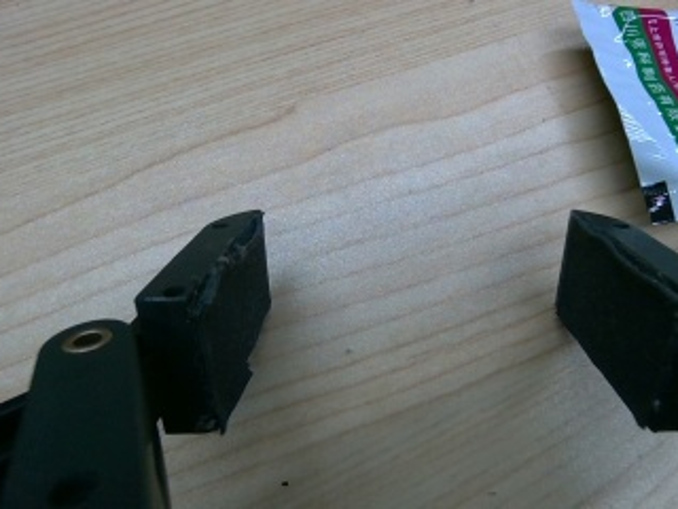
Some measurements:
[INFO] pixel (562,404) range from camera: 9.5 cm
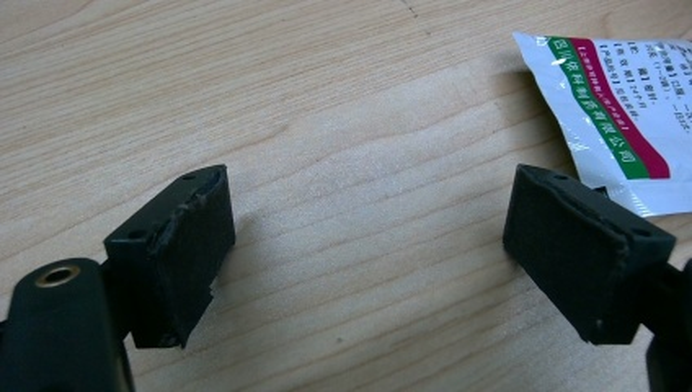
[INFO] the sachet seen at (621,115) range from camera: 10.6 cm
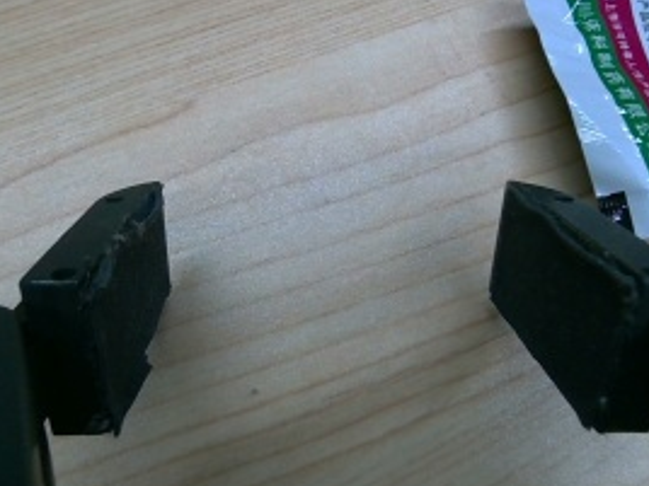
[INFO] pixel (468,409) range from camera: 10.3 cm
